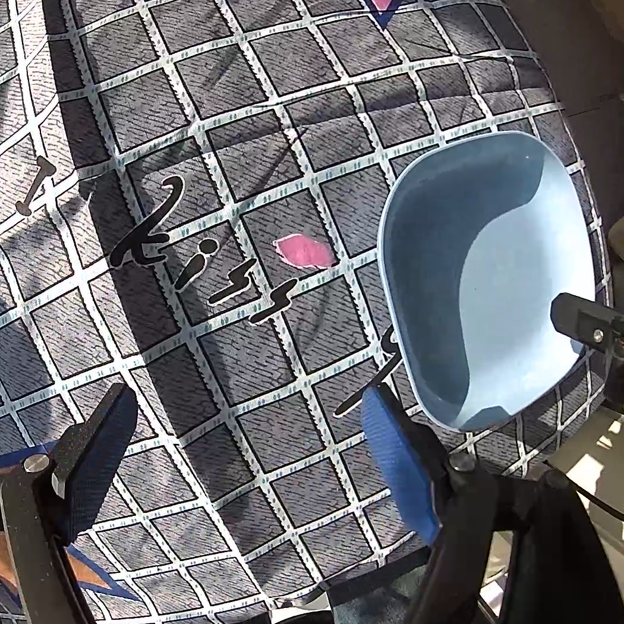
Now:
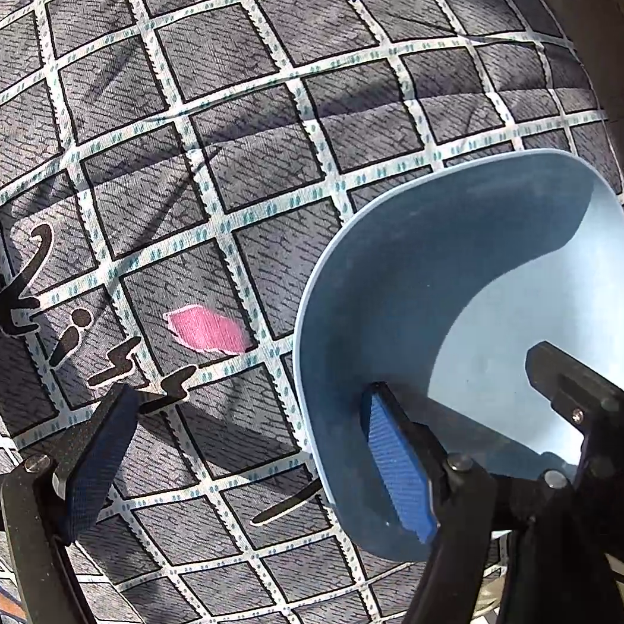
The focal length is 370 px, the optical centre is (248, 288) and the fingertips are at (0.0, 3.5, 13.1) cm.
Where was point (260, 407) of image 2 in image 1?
[342, 309]
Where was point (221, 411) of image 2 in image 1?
[315, 313]
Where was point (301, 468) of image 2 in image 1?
[370, 359]
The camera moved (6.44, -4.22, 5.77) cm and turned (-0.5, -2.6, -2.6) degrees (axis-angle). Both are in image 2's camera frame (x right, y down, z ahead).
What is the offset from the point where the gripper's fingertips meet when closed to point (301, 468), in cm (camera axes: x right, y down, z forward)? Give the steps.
In image 1: (370, 359)
Lens distortion: too large to triangulate
Depth by eye: about 13.8 cm
Right of the camera: about 2.2 cm
Down from the camera: about 7.4 cm
From the fingertips = (right, down, depth) - fingertips = (2.2, 7.4, 13.8) - (0.0, 3.5, 13.1) = (2.2, 3.9, 0.7) cm
Between the fingers? no
